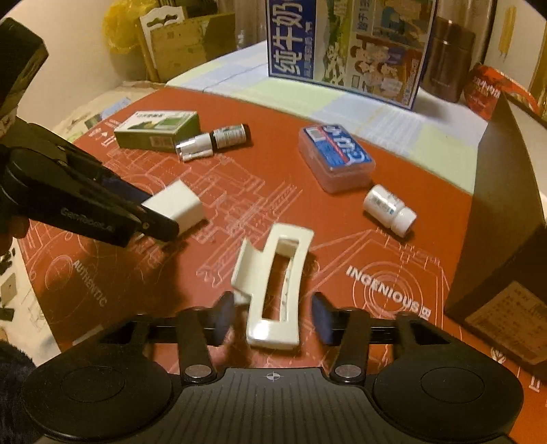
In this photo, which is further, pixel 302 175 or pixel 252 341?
pixel 302 175

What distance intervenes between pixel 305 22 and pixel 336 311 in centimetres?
43.6

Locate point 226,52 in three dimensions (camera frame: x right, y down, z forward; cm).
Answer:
(-23.6, -94.3, 105.0)

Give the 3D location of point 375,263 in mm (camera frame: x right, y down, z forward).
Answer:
(84, 22, 197)

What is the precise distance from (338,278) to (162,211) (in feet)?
0.494

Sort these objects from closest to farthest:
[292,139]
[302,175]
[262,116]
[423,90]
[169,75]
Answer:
[302,175]
[292,139]
[262,116]
[423,90]
[169,75]

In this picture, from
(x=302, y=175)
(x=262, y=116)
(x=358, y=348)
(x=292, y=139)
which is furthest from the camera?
(x=262, y=116)

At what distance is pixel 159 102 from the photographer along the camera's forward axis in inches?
15.40

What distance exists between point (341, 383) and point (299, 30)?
46.9 cm

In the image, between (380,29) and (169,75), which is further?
(169,75)

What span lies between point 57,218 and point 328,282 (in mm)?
178

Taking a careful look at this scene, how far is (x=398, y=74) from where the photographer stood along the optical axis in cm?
31.6

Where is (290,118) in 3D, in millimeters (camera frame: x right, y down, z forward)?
(24, -165, 331)

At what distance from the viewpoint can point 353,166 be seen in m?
0.227

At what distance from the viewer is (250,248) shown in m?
0.156

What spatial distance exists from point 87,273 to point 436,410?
0.850ft

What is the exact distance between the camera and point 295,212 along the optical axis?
0.756 ft

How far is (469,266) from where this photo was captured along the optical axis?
159mm

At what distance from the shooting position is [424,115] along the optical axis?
1.162ft

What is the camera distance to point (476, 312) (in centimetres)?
13.7

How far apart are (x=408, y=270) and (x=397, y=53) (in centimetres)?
33.8

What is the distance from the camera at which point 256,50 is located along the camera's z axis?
21.78 inches

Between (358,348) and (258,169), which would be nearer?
(358,348)
